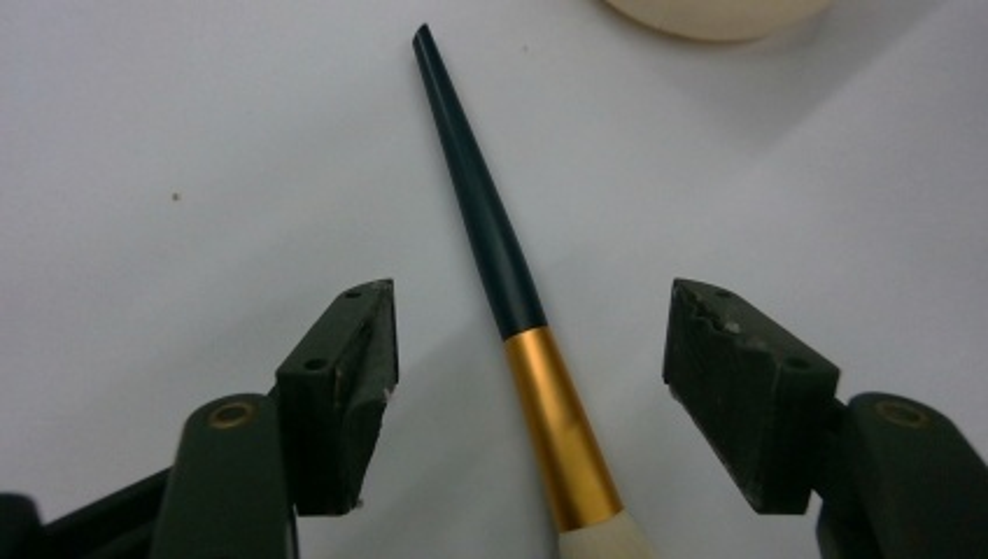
How wide is the gold ferrule where the fingers would close on it?
14 mm wide.
I'm curious how long the gold ferrule is.
It measures roughly 46 mm.
Say the depth of the brush.
Looks like 114 mm.
